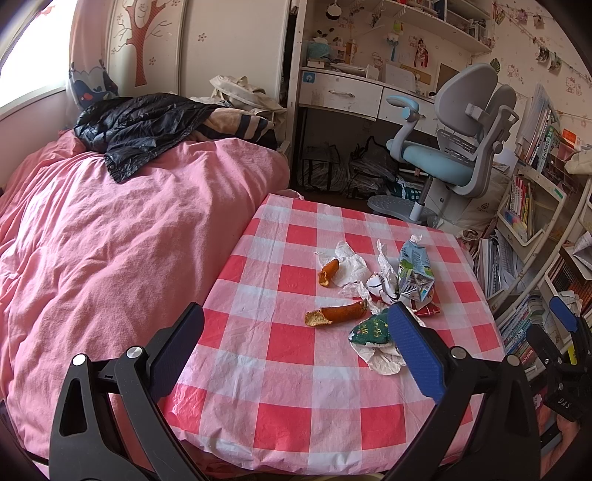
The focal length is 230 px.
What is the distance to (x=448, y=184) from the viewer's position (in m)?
0.692

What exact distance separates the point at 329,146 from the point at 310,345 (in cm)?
155.0

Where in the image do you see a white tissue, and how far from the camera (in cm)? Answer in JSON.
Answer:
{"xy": [352, 265], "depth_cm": 36.8}

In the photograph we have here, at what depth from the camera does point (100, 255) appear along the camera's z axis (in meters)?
0.246

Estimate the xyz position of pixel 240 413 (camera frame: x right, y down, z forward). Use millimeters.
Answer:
(-55, 176, 179)

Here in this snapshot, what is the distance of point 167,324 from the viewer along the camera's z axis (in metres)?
0.231

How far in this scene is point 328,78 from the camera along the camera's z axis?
89.6cm

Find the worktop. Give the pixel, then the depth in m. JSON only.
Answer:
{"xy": [281, 418], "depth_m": 0.182}

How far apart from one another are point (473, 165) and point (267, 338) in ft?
2.730

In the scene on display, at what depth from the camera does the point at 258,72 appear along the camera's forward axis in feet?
2.877

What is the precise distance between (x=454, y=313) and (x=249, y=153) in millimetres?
610

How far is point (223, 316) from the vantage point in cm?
27.3

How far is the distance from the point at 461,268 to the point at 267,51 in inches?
45.52

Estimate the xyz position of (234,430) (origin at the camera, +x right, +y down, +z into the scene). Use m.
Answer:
(-0.060, 0.187, 0.161)

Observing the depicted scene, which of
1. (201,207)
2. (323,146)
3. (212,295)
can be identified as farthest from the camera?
(323,146)

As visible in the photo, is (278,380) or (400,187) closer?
(278,380)

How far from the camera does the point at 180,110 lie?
0.569m

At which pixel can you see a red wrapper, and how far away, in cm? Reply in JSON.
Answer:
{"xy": [429, 309], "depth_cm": 30.3}

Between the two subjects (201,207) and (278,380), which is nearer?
(278,380)

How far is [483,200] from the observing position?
2.444ft
